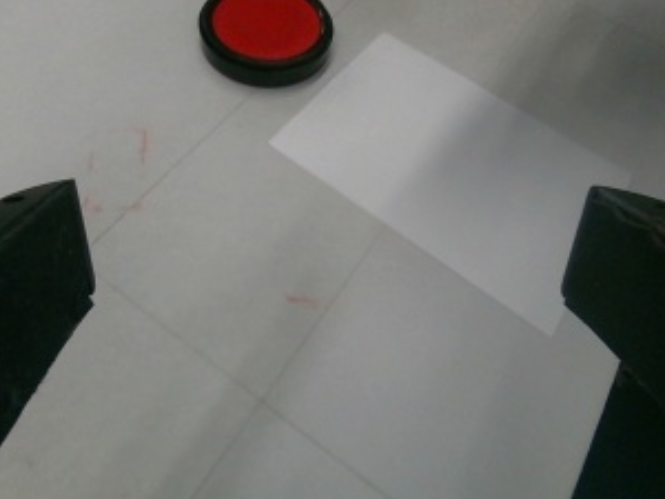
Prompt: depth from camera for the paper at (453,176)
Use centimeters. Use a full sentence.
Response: The paper at (453,176) lies at roughly 23 centimetres from the camera.

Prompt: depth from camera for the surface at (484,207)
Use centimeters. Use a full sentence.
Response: In this image, the depth of the surface at (484,207) is roughly 23 centimetres.

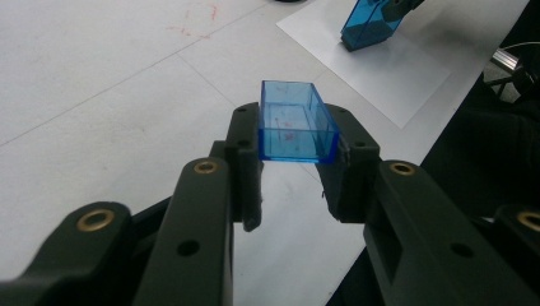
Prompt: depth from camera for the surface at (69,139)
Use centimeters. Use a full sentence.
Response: The surface at (69,139) lies at roughly 17 centimetres from the camera.

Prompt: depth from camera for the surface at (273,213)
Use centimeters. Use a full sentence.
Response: In this image, the depth of the surface at (273,213) is roughly 17 centimetres.

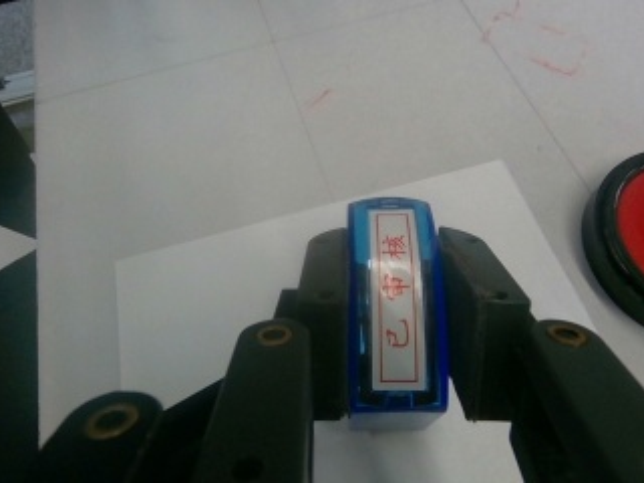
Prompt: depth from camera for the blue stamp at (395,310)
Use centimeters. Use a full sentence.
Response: The blue stamp at (395,310) lies at roughly 8 centimetres from the camera.

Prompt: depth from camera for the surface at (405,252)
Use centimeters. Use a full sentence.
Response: In this image, the depth of the surface at (405,252) is roughly 9 centimetres.

